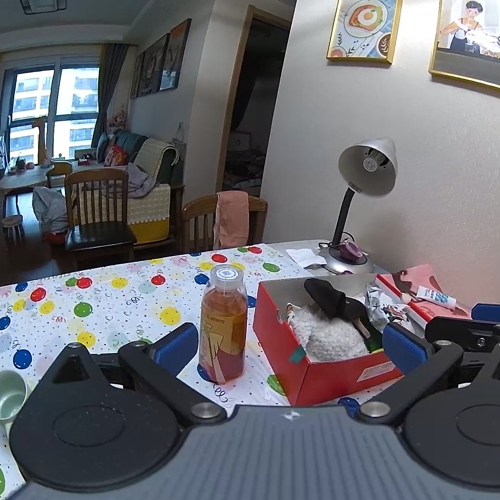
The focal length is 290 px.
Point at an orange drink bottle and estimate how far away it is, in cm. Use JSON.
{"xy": [224, 327], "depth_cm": 37.2}
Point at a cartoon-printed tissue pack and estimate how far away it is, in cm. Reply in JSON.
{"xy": [386, 308], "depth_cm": 48.3}
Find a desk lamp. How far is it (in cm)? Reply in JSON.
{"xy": [365, 192], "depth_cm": 68.3}
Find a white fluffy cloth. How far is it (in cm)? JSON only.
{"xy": [330, 335], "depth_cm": 43.4}
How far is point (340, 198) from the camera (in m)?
1.09
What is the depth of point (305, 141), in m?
1.16
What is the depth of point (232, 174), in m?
3.70
